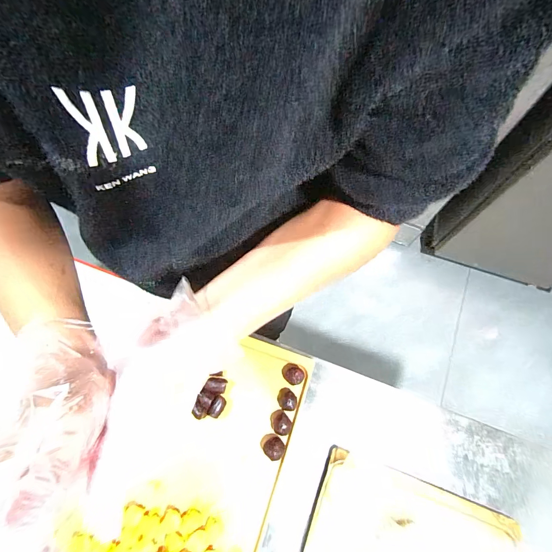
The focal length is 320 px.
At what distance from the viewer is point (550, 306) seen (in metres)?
1.459

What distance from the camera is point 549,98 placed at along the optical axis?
0.813m

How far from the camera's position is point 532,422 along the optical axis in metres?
1.240

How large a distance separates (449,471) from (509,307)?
1.255m

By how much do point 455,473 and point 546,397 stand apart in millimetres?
1151

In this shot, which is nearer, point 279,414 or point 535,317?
point 279,414

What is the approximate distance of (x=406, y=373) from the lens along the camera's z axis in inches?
51.48

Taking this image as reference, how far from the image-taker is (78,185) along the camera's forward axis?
0.927 feet

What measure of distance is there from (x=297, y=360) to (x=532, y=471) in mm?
417

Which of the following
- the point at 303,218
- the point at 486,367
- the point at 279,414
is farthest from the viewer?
the point at 486,367

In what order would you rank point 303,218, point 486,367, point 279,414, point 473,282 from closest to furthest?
1. point 303,218
2. point 279,414
3. point 486,367
4. point 473,282

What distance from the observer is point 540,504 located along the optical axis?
1.650ft

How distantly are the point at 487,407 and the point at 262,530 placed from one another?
1159mm

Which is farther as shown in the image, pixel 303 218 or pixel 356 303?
pixel 356 303

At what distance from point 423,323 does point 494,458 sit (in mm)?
958

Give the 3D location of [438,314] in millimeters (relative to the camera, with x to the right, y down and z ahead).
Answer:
(740, 174, 1459)

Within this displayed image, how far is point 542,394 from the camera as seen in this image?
1.324m

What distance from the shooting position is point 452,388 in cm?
130.4

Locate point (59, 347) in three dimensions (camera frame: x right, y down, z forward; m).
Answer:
(-0.156, 0.051, 0.231)

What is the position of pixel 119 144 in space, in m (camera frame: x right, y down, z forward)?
(-0.092, -0.078, 0.189)

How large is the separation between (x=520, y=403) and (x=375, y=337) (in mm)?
617

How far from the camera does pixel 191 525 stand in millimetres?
488

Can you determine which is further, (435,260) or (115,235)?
(435,260)
